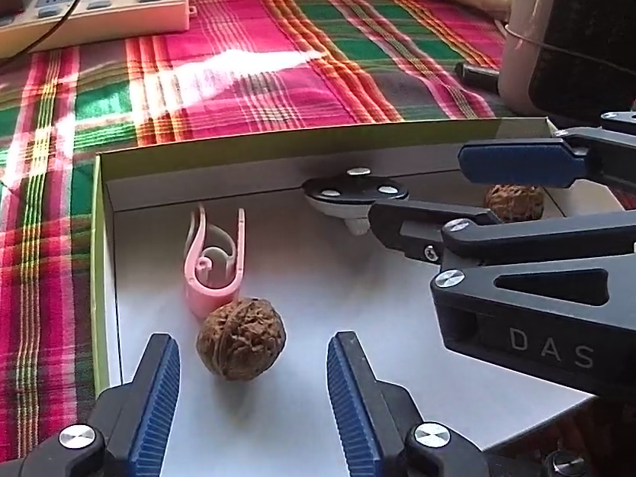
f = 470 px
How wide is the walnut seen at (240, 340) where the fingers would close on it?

Around 2.9 centimetres

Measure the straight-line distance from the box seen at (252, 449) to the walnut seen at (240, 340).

Around 3.8 centimetres

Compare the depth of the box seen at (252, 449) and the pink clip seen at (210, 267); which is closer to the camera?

The box

